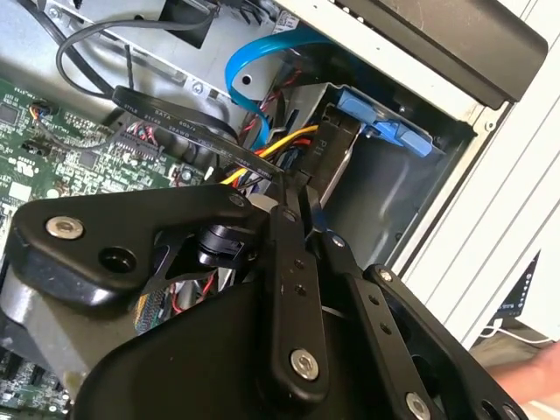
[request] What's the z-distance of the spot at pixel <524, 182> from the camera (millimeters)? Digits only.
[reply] 368
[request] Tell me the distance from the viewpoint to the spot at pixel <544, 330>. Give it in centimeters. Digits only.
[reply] 59.1
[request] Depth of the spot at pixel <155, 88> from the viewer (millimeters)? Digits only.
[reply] 268
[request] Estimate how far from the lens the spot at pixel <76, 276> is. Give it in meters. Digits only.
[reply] 0.064
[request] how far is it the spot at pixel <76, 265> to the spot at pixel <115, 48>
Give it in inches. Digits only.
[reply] 9.8
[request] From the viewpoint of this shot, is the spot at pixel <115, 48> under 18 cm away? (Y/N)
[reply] N
